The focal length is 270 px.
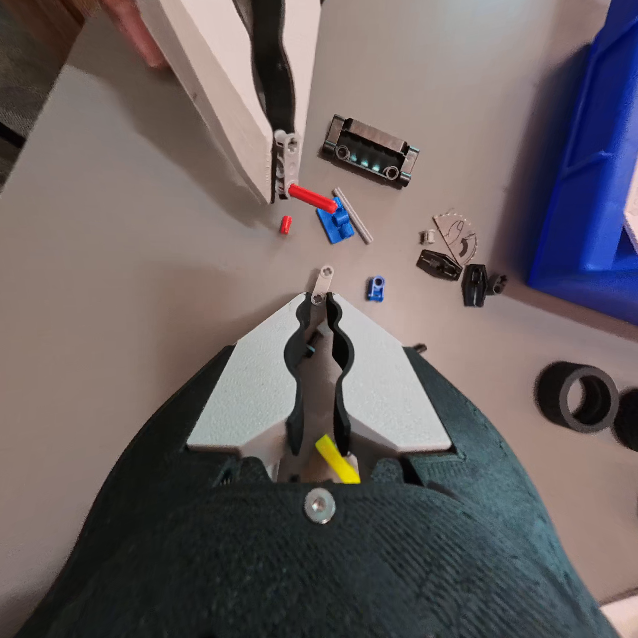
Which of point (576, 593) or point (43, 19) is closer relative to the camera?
point (576, 593)

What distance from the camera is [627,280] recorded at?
121mm

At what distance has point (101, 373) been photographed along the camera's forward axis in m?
0.149

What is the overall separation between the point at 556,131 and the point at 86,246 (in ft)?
1.017

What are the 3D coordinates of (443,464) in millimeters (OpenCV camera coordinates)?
(28, 33, 60)

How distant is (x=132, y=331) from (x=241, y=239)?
0.081 metres

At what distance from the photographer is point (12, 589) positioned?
0.460 ft

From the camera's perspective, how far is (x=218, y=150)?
16.0 cm

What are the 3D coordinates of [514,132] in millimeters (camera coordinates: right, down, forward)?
(133, -126, 182)

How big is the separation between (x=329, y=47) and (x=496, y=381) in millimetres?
239

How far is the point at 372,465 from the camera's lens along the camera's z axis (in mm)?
72

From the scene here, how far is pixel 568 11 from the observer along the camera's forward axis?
189mm

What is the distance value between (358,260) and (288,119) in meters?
0.084

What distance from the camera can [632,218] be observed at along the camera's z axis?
170mm

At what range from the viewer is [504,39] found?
0.599 ft

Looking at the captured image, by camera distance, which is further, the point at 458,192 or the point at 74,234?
the point at 458,192

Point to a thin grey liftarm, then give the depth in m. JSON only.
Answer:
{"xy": [322, 284], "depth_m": 0.160}

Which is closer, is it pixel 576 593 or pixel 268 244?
pixel 576 593
